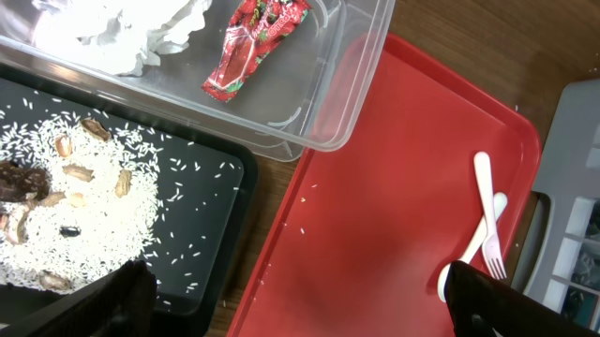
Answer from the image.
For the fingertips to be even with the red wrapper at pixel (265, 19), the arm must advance 25.3 centimeters.
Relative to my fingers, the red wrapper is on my left.
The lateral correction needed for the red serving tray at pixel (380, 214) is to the right.
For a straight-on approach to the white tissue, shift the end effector 16.0 centimeters to the left and 6.2 centimeters up.
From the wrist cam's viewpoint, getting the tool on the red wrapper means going up.
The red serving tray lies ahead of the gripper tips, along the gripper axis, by 21.9 centimeters.
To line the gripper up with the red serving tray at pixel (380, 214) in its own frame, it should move 9.1 centimeters to the right and 12.7 centimeters down.
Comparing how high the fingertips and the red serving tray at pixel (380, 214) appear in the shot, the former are lower.
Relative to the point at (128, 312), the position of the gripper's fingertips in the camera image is higher.
